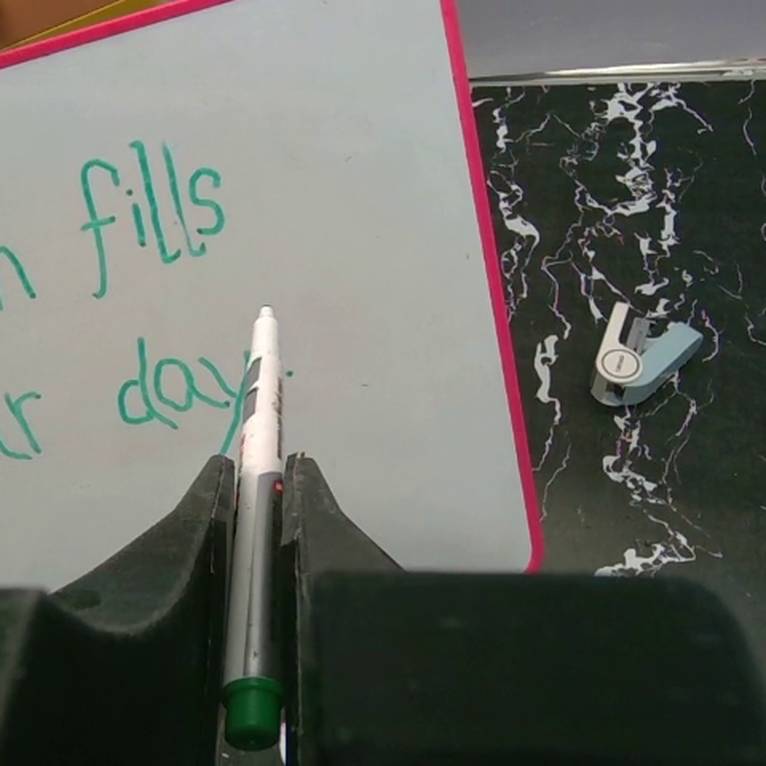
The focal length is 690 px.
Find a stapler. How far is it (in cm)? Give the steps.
Position in the image: (639, 359)
Edge pixels: (600, 348), (672, 373)
Span in pixels = sqrt((672 - 600)**2 + (373 - 348)**2) = 76 px
True span ~ 4.2 cm
Distance = focal length * true span / span in pixels = 690 * 4.2 / 76 = 38.1 cm
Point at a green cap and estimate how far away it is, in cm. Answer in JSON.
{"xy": [257, 734], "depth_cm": 8.8}
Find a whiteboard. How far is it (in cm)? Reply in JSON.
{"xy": [13, 232], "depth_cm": 30.5}
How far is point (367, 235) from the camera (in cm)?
29.6
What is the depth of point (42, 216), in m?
0.303
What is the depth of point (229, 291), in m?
0.307
